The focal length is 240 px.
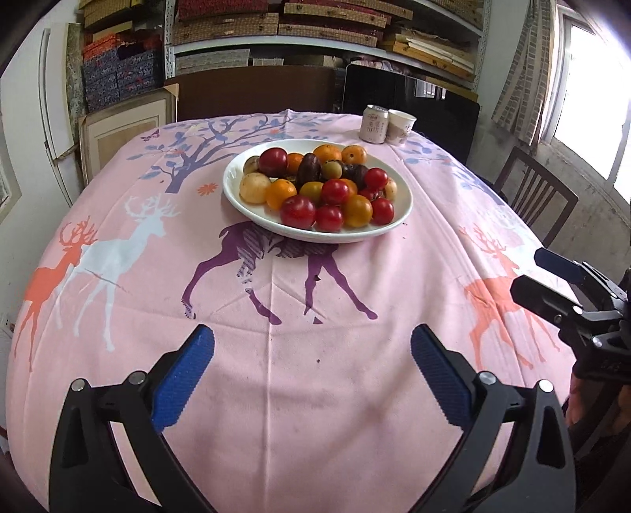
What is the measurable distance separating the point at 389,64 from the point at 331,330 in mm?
1564

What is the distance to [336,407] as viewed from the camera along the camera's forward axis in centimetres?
15.2

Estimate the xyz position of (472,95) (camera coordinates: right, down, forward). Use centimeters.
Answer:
(108.7, -111.8, 108.6)

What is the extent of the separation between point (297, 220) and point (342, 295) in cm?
9.1

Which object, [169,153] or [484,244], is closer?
[484,244]

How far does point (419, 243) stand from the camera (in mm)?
288

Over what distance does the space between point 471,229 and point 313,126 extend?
0.46 metres

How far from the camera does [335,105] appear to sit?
3.694 feet

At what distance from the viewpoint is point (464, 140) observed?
1.26 metres

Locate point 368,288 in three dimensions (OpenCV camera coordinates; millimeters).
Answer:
(55, 28, 233)

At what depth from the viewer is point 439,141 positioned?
1258 mm

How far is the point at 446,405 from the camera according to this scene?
6.8cm

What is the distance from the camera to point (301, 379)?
6.53 inches

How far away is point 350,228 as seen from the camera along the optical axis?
0.919ft

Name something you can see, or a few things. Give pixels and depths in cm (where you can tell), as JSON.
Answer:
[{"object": "pink tablecloth", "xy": [276, 375], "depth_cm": 16.6}, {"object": "fruit", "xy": [320, 186], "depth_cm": 27.7}, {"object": "white plate", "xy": [398, 221], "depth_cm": 25.5}, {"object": "wooden chair", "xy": [536, 193]}]

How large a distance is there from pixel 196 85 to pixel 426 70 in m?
1.33

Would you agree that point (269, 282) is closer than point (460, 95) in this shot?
Yes

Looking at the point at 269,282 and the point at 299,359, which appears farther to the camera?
the point at 269,282
